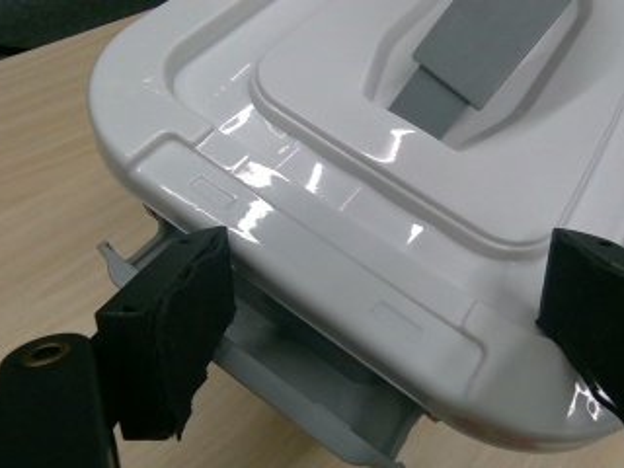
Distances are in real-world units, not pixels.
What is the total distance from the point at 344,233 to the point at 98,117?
2.62 inches

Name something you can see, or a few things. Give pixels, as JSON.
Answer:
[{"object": "grey latch", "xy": [318, 385]}]

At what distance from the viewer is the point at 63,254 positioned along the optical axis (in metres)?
0.239

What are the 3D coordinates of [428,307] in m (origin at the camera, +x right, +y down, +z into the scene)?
(0.025, 0.016, 0.089)

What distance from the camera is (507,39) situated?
4.70 inches

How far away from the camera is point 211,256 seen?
3.23 inches

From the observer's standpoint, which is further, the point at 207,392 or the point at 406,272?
the point at 207,392

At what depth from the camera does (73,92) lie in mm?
296

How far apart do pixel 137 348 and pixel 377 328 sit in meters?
0.045

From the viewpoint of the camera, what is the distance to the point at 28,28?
4.097 feet

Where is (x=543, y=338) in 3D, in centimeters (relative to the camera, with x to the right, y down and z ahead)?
(5.0, 2.2, 8.6)

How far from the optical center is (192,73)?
13.5cm

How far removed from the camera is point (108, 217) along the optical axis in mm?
251

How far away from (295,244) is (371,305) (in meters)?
0.021

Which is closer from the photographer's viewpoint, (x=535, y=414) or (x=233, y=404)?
(x=535, y=414)

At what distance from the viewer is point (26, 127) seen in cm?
28.0

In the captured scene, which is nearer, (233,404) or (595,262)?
(595,262)

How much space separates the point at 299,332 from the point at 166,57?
87mm
